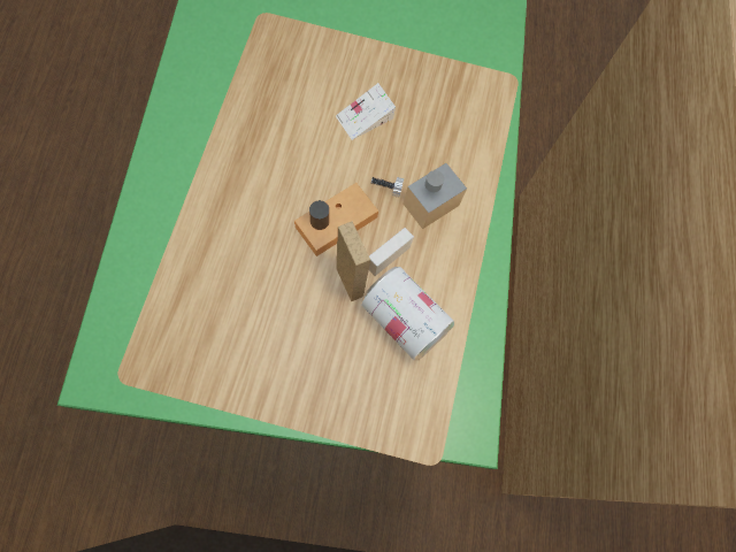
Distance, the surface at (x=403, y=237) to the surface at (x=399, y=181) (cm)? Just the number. 10
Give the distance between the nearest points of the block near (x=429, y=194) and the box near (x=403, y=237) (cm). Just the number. 3
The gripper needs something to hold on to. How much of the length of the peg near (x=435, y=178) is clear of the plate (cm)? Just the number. 2
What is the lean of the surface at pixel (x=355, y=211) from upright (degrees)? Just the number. 90
